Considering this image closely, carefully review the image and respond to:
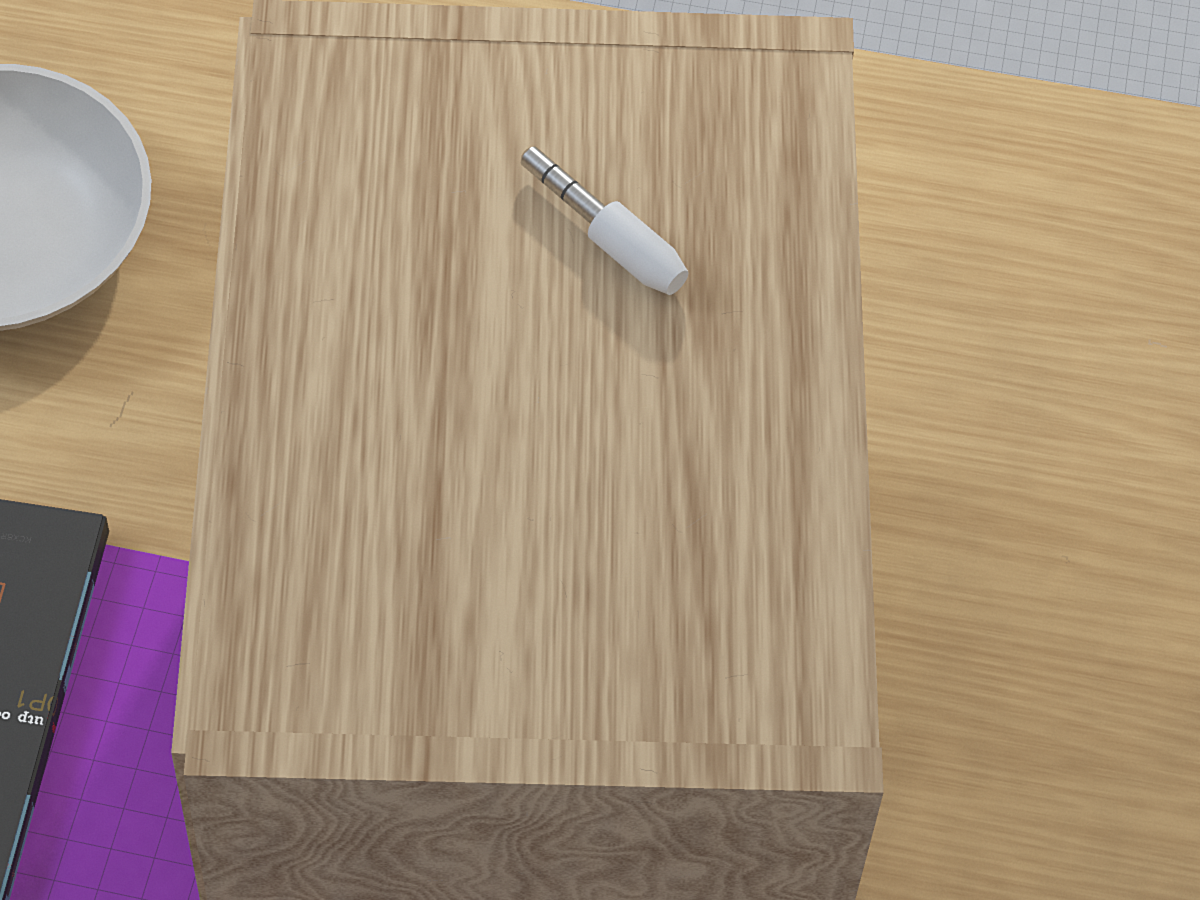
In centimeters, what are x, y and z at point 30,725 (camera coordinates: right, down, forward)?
(-18.1, 8.8, 98.0)

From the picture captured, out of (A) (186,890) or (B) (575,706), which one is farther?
(A) (186,890)

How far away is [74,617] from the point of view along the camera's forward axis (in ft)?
3.283

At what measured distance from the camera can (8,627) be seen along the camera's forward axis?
99.8 cm

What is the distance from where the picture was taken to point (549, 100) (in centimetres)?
85.1

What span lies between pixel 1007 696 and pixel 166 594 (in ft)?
0.914

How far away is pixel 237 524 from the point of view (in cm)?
77.8

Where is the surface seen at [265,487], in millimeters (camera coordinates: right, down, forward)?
(-85, 10, 783)

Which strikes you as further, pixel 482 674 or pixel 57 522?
pixel 57 522

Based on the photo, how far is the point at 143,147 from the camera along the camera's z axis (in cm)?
107.9

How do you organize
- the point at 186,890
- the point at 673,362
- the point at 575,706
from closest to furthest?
1. the point at 575,706
2. the point at 673,362
3. the point at 186,890

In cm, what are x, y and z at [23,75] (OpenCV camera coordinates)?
(-20.5, -13.3, 109.5)

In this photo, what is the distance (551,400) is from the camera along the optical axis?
31.50 inches

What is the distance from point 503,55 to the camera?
2.817ft

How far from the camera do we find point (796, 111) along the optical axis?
2.794 ft

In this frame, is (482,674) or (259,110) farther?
(259,110)

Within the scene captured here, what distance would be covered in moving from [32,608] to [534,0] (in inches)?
12.31

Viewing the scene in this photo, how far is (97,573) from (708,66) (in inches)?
11.59

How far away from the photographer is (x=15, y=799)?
3.171ft

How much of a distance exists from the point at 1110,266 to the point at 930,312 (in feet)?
0.227

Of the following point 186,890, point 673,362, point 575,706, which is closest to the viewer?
point 575,706

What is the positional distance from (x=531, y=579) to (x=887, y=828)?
0.835ft

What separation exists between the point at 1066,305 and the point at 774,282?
296 mm
